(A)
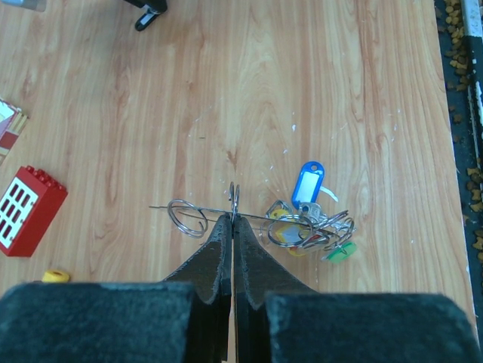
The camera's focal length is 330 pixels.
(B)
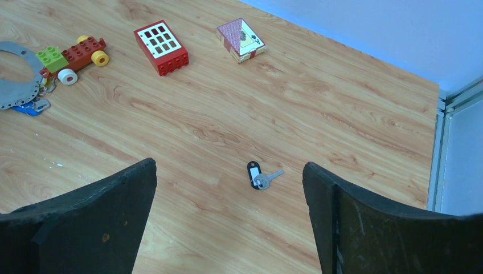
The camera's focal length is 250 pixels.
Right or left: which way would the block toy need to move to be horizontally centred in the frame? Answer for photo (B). Right.
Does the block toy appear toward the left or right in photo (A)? Left.
